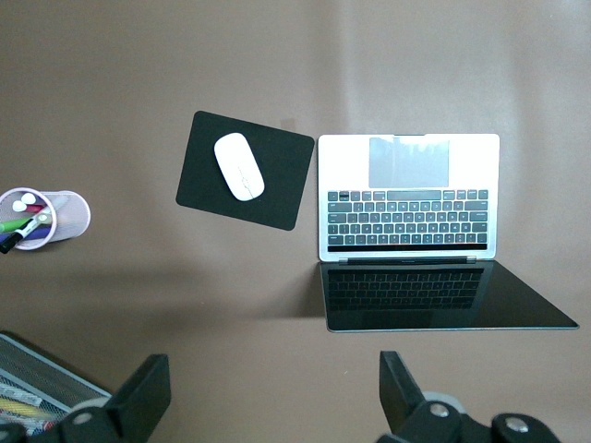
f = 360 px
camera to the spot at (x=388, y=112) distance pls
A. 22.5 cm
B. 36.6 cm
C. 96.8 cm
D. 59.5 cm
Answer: D.
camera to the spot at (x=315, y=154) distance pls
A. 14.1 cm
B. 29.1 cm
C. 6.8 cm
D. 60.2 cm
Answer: D.
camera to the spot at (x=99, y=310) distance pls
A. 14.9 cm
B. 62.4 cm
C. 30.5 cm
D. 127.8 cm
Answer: B.
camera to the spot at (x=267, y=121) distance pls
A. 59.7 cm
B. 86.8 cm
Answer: A.
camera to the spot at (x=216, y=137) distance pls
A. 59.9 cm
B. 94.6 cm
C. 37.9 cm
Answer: A.
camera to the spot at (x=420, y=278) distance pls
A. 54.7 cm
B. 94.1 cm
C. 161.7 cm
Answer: A.
